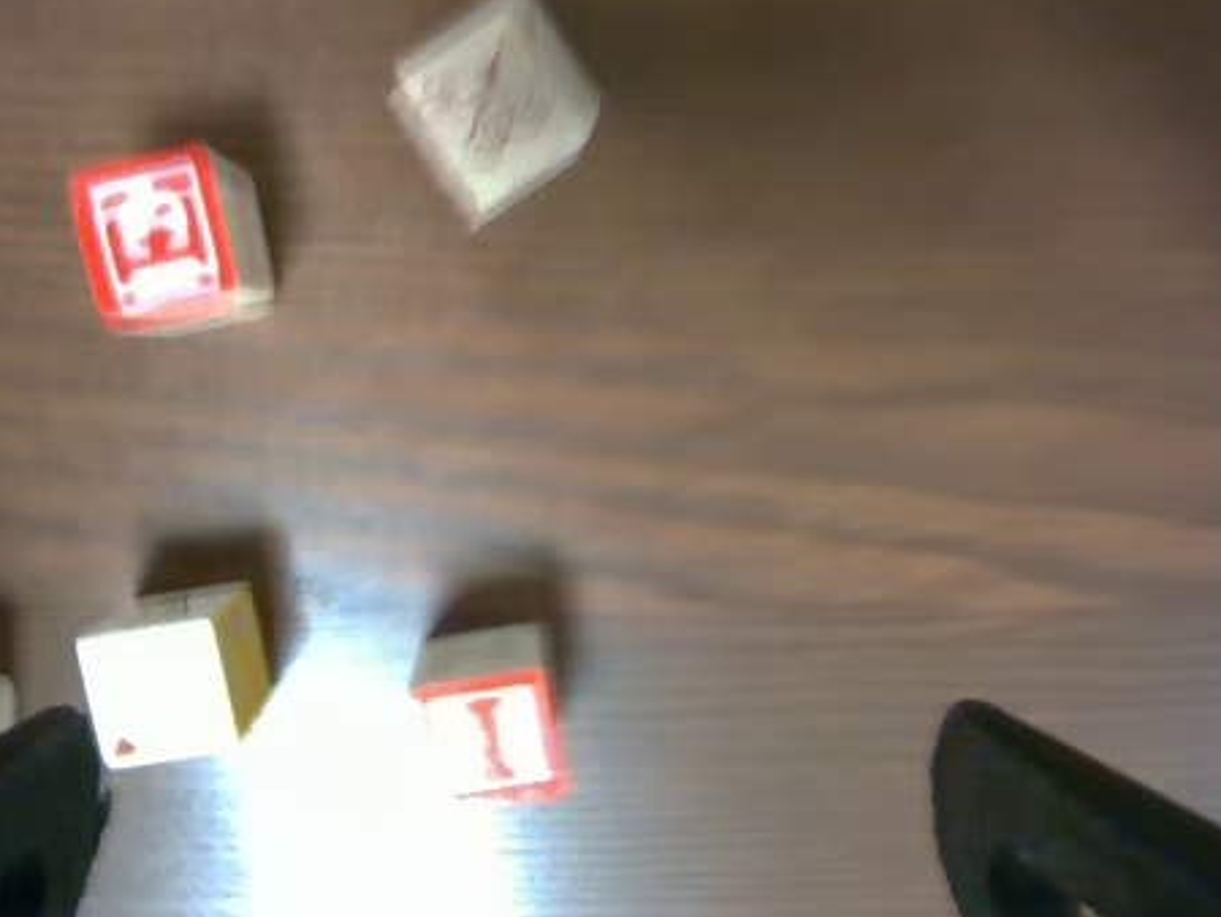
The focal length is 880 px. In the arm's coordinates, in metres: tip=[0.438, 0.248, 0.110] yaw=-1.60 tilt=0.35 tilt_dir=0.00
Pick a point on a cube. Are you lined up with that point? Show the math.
Cube: pixel (487, 695)
Going straight down, the gripper lands at: (512, 553)
Error right in the image ≈ -0.005 m
Error up in the image ≈ -0.025 m
Image right, in the arm's axes = (cos(yaw), sin(yaw)) = (cos(-1.60), sin(-1.60)) = (-0.029, -1.000)
Image up, in the arm's axes = (-sin(yaw), cos(yaw)) = (1.000, -0.029)
Move = error right × image right + error up × image up = -0.005 × (-0.029, -1.000) + (-0.025) × (1.000, -0.029) = (-0.025, 0.006) m
New position = tip + move = (0.438, 0.248) + (-0.025, 0.006) = (0.413, 0.254) m
Distance to move = √((-0.025)² + 0.006²) = 0.026 m
Lined up (within 0.02 m)? 0.026 ≥ 0.02, so no
